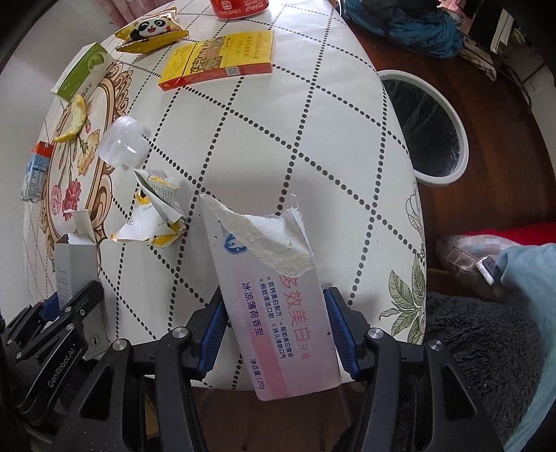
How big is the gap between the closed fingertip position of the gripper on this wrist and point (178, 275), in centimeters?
7.0

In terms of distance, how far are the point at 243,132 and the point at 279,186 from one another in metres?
0.047

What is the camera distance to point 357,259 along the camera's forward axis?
0.126m

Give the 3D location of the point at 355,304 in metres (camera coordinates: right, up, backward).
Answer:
(0.050, -0.043, -0.125)

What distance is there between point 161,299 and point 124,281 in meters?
0.040

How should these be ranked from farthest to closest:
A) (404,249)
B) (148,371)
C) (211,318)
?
(404,249) > (211,318) > (148,371)

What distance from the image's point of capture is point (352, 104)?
0.423 feet

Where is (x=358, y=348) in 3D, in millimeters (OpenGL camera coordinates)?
(29, -41, -66)

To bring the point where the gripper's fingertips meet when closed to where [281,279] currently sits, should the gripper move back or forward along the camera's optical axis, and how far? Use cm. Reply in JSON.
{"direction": "back", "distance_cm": 3.7}

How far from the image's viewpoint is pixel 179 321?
13.4 cm

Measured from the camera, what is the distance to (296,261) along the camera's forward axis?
9.4cm

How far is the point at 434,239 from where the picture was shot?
1.681ft

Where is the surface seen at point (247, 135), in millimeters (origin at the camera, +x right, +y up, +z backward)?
(-20, 68, -133)

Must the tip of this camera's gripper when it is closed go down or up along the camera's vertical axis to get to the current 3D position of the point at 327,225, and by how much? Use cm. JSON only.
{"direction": "up", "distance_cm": 4.3}

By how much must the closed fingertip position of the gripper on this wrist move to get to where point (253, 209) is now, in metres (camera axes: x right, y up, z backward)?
(-0.016, 0.053, -0.002)

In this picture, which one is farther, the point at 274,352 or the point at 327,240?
the point at 327,240

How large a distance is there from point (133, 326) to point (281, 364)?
5.16 inches

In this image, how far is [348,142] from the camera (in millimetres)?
128

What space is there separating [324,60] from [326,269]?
0.168 m

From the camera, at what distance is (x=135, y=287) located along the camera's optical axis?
138mm

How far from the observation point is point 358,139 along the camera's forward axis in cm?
12.8

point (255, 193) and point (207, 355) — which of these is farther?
point (255, 193)

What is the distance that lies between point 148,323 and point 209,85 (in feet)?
0.645

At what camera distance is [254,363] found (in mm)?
88

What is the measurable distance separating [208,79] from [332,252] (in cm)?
16.8

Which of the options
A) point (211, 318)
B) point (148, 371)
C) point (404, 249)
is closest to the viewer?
point (148, 371)
